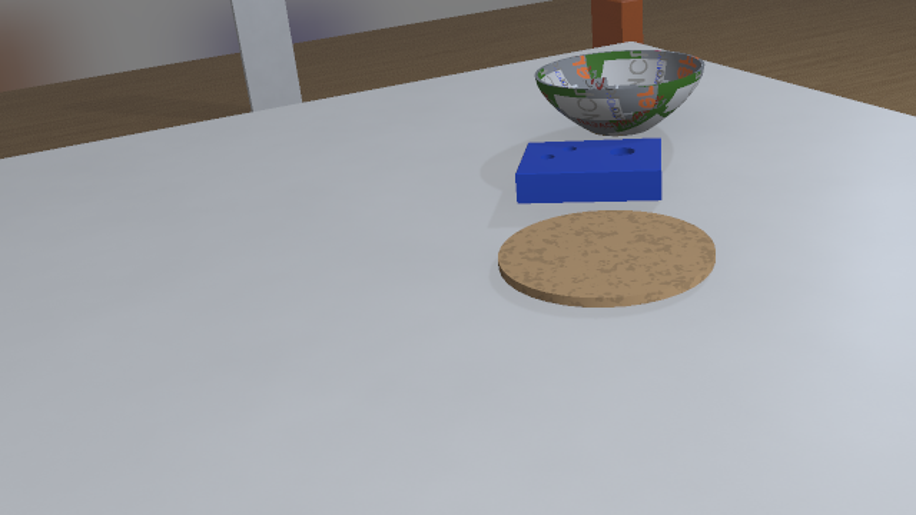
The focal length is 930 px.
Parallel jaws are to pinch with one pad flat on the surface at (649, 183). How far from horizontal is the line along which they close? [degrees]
0
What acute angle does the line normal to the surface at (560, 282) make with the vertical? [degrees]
0
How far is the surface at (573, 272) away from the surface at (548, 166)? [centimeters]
9.6
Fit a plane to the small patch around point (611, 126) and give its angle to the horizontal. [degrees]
40
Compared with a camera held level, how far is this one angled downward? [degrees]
24
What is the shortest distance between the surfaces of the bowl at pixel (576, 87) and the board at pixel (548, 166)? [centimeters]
2.9
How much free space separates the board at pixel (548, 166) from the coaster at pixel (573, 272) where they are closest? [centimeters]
2.1
